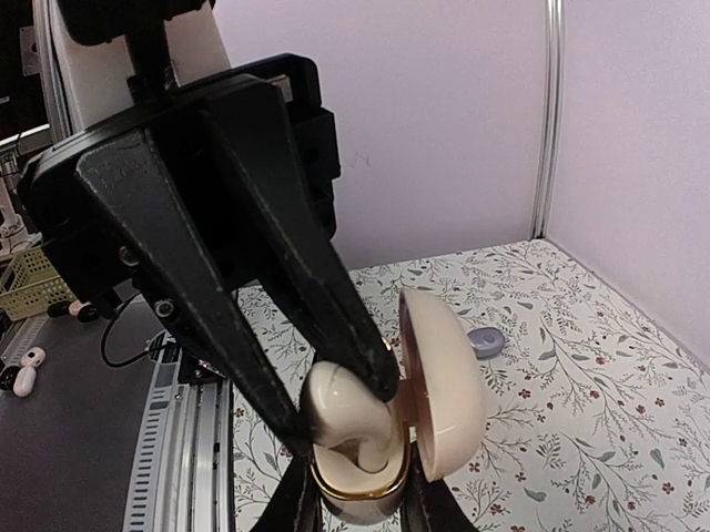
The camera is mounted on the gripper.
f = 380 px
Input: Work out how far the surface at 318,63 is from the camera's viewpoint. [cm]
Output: 61.6 centimeters
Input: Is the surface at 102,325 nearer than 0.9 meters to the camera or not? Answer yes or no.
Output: yes
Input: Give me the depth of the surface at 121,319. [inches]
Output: 25.0 inches
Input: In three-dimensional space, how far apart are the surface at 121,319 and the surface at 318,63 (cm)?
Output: 61.2 centimeters
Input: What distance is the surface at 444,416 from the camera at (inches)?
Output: 2.5 inches
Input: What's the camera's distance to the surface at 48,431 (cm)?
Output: 39.2 centimeters
